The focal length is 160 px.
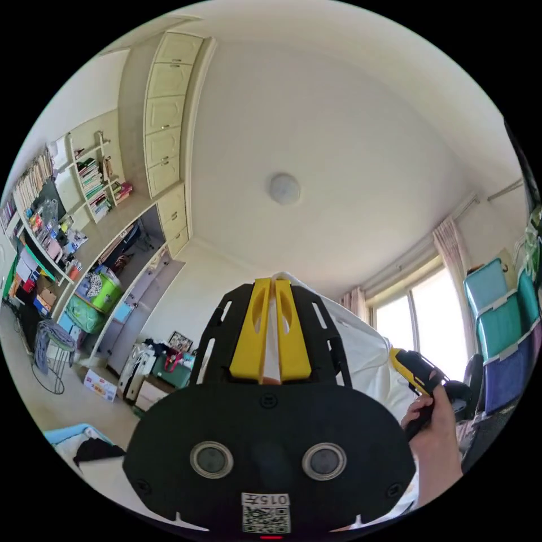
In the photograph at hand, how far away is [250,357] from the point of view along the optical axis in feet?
0.22

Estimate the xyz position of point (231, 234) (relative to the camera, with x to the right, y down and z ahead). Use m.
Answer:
(-0.857, -0.850, 3.105)

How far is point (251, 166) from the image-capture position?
1957 mm

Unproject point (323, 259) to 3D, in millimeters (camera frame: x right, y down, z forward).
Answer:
(960, -312, 2937)

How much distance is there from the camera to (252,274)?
11.766 ft

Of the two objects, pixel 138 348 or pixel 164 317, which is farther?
pixel 164 317

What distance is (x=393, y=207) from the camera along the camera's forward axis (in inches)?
70.11

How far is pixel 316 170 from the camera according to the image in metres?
1.79

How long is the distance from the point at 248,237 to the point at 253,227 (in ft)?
0.98

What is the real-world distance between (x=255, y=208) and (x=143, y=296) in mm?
2664

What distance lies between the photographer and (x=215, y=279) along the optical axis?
318.4 cm

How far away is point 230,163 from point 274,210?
1026 millimetres

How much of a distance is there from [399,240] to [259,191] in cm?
242.0

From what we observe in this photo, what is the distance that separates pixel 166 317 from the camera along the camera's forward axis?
2.45 meters

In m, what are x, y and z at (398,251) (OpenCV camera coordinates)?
(2.214, -0.434, 2.245)

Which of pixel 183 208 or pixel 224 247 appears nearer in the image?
pixel 183 208

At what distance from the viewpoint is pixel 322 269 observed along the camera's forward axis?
10.187ft

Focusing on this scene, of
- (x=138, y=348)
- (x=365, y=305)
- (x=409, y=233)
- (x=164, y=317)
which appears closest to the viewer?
(x=138, y=348)

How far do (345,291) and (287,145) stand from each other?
10.120ft

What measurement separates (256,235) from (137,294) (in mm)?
2597

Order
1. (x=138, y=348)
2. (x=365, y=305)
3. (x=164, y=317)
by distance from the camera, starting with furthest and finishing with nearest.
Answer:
(x=365, y=305) → (x=164, y=317) → (x=138, y=348)

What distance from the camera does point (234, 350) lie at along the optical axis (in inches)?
2.72
